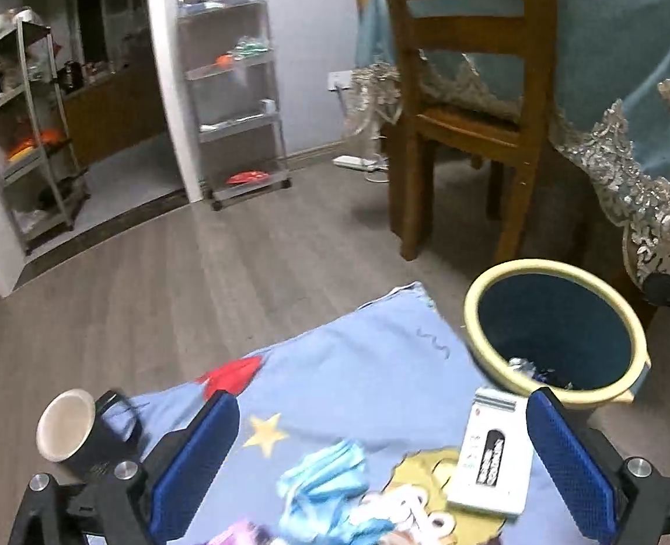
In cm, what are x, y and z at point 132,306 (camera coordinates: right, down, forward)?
(-62.8, 9.2, 97.8)

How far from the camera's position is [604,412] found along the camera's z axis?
51.0cm

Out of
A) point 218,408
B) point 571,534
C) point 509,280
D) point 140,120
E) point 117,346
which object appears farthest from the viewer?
point 140,120

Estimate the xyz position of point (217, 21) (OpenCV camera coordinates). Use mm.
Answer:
(-483, -961, 1087)

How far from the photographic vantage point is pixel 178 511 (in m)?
0.067

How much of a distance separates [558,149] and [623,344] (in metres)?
0.341

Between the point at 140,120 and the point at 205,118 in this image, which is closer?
the point at 205,118

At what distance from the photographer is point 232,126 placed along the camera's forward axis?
1.260 m

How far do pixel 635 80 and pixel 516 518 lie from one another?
1.814 feet

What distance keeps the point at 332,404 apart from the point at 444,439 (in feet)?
0.418

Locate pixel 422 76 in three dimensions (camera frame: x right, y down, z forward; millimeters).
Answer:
(184, -449, 712)

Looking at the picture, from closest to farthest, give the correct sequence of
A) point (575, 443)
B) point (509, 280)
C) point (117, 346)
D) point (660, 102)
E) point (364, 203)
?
1. point (575, 443)
2. point (660, 102)
3. point (509, 280)
4. point (117, 346)
5. point (364, 203)

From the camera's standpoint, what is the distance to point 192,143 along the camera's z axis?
54.41 inches

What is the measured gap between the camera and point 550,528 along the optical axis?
0.722ft

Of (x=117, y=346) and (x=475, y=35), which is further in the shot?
(x=117, y=346)

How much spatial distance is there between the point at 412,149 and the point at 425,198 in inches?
7.38

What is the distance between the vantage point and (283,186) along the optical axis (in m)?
1.494

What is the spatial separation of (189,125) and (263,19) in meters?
0.523

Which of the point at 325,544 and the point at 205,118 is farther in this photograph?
the point at 205,118

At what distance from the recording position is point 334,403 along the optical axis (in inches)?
14.96

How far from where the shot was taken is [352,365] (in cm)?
42.0

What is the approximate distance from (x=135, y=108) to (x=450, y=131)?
299.9 centimetres

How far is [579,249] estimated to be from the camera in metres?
0.830
